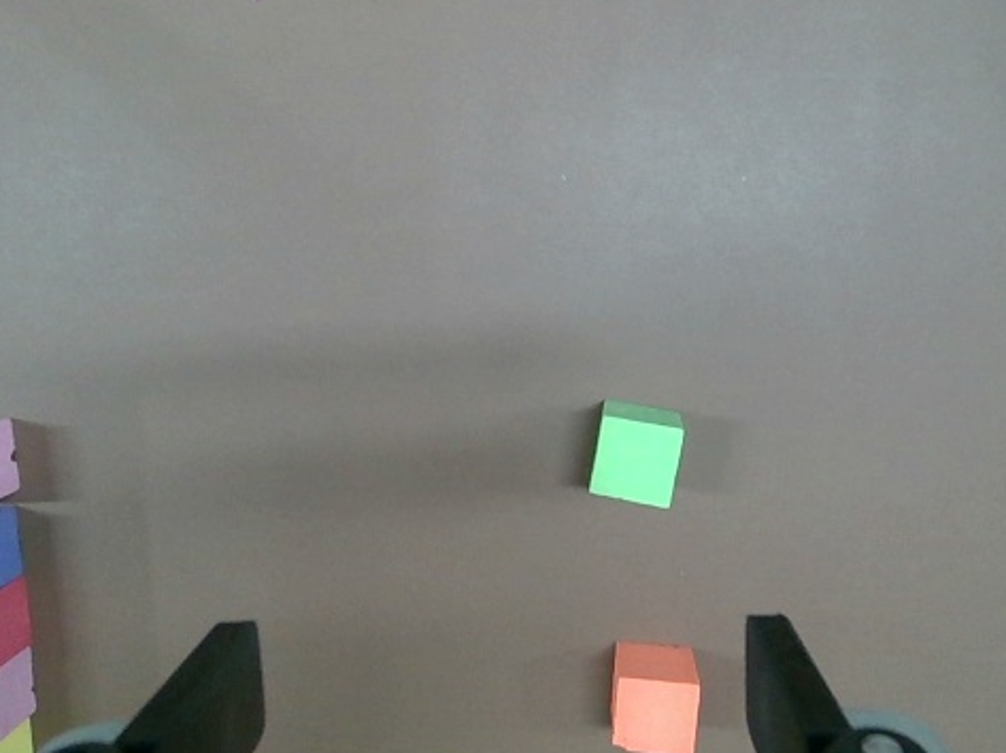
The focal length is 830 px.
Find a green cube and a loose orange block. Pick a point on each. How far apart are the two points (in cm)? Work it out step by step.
Green cube: pixel (636, 456), depth ≈ 59.9 cm
Loose orange block: pixel (656, 696), depth ≈ 62.0 cm
Difference in the image plane ≈ 18.6 cm
Depth difference = 62.0 - 59.9 = 2.1 cm
Straight-line distance = sqrt(difference in the image plane^2 + depth difference^2) = sqrt(18.6^2 + 2.1^2) = 18.7 cm
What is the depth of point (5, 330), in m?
0.655
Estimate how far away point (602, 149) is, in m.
0.627
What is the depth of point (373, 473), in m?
0.661
